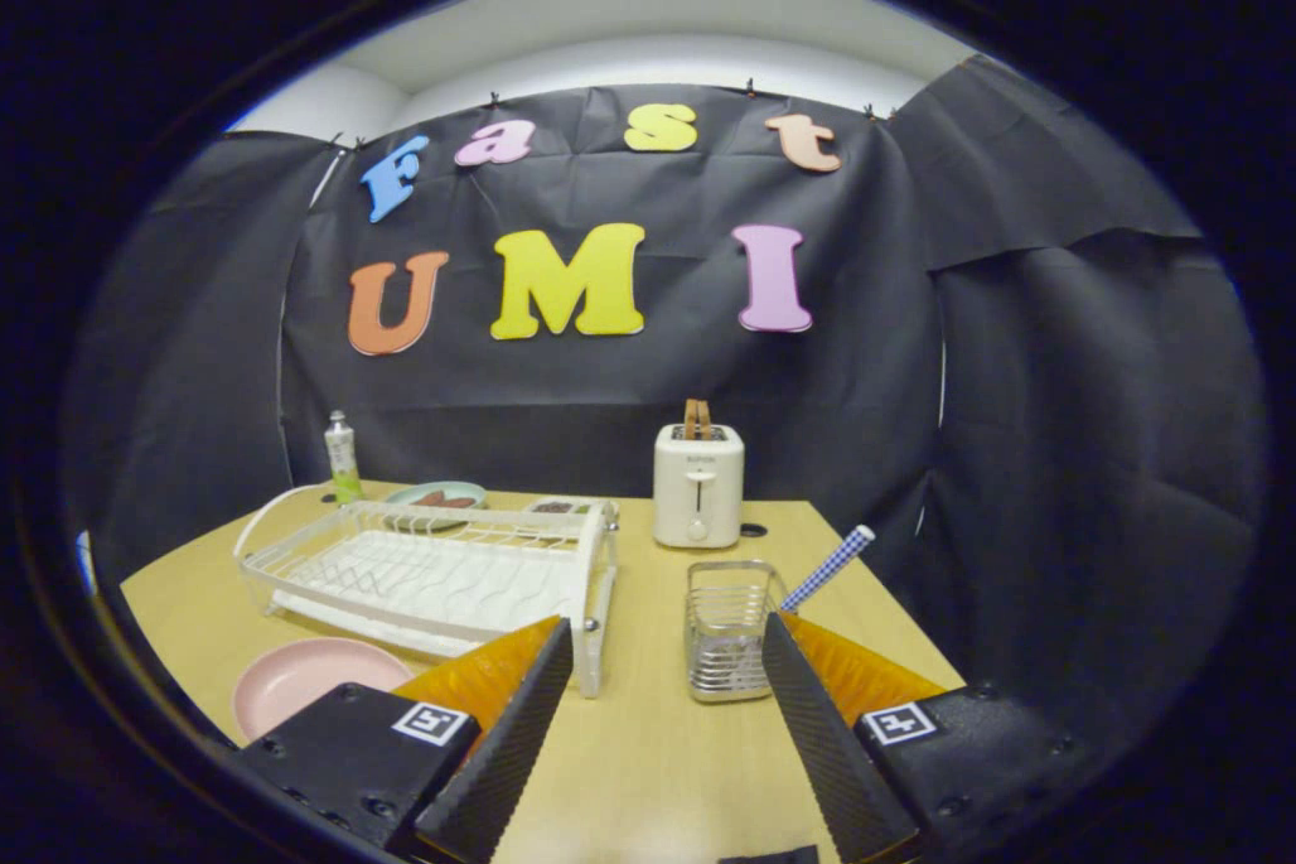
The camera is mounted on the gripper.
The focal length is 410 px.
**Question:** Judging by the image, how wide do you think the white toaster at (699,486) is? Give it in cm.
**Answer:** 11 cm.

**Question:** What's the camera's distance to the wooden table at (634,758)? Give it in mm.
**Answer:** 195 mm.

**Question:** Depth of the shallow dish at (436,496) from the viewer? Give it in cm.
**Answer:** 68 cm.

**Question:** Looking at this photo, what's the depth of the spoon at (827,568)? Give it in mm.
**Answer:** 223 mm.

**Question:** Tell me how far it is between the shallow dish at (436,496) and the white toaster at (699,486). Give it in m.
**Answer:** 0.52 m.

